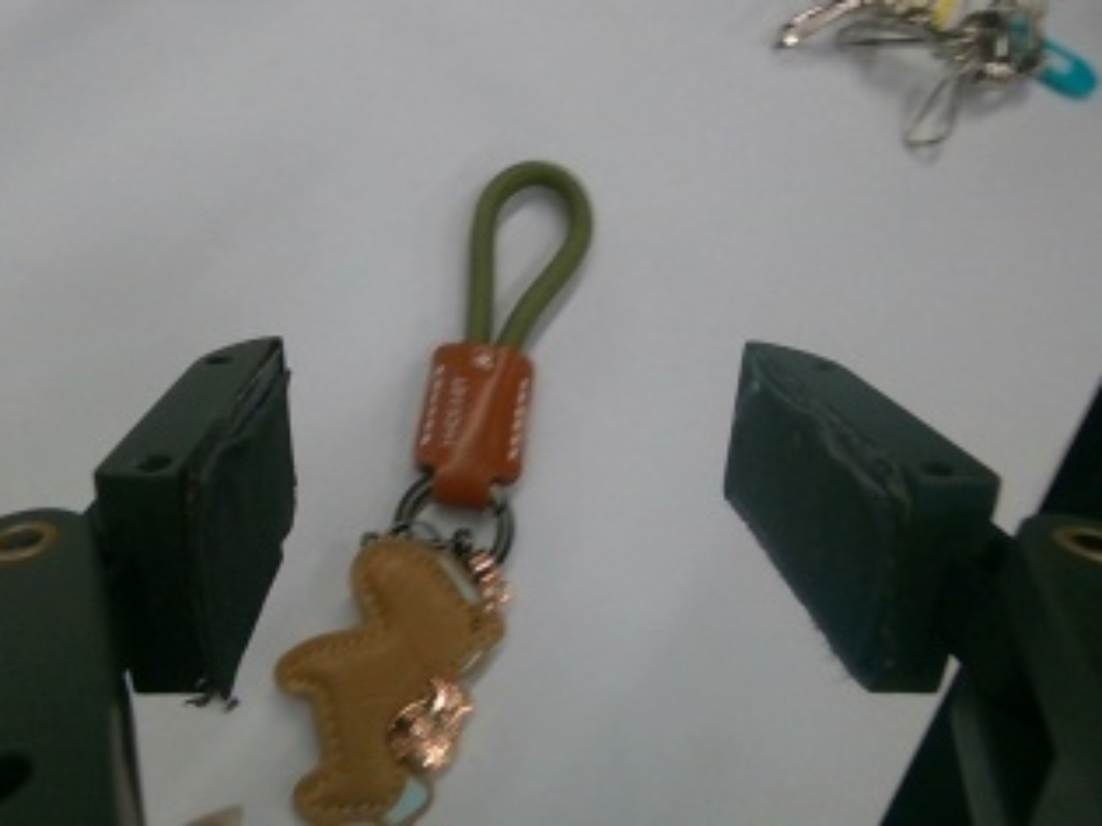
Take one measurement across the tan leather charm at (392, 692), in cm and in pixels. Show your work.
Real size ≈ 3.9 cm
Edge pixels: (292, 648), (461, 723)
Size in the image = √((461 − 292)² + (723 − 648)²) = 185 px
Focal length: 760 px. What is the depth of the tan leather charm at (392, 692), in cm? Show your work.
Depth = focal length × real size / size in the image = 760 × 3.9 / 185 = 16.0 cm
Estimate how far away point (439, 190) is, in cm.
21.8
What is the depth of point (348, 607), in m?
0.170
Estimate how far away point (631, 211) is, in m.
0.227
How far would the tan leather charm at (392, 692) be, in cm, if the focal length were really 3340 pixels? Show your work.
Depth = focal length × real size / size in the image = 3340 × 3.9 / 185 = 70.4 cm
